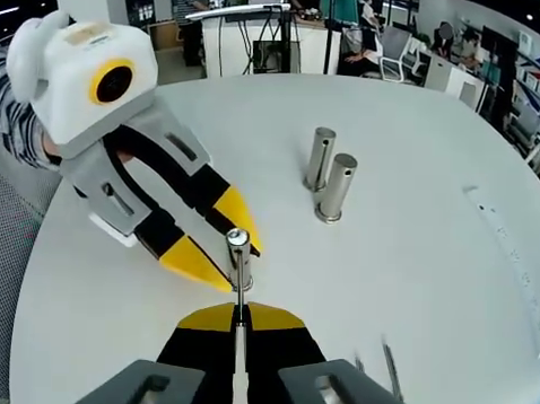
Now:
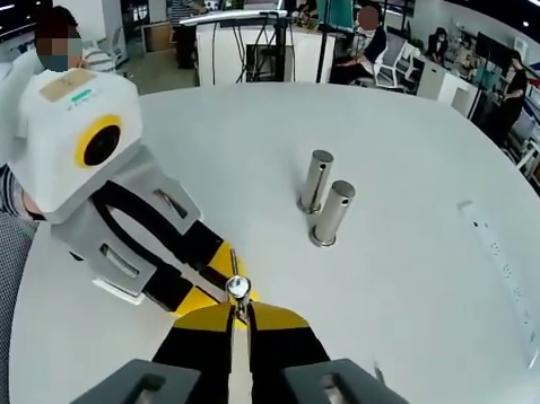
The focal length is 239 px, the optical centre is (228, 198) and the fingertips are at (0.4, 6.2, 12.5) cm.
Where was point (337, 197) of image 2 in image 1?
[340, 168]
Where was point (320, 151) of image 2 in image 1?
[322, 129]
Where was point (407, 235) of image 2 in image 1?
[410, 213]
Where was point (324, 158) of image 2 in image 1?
[327, 134]
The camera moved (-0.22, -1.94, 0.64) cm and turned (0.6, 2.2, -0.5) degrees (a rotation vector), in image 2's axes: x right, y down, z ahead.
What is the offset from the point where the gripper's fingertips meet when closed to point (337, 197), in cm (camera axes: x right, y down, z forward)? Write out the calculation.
Match in image 1: (340, 168)
Lens distortion: too large to triangulate
Depth ≈ 16.8 cm
Right of the camera ≈ 8.2 cm
Down from the camera ≈ -0.1 cm
From the fingertips = (right, down, depth) − fingertips = (8.2, -0.1, 16.8) − (0.4, 6.2, 12.5) = (7.8, -6.3, 4.3) cm
Between the fingers? no
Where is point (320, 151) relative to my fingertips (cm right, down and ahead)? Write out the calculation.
Match in image 1: (322, 129)
Lens distortion: too large to triangulate
Depth ≈ 20.2 cm
Right of the camera ≈ 8.3 cm
Down from the camera ≈ -4.2 cm
From the fingertips = (right, down, depth) − fingertips = (8.3, -4.2, 20.2) − (0.4, 6.2, 12.5) = (7.9, -10.4, 7.7) cm
Between the fingers? no
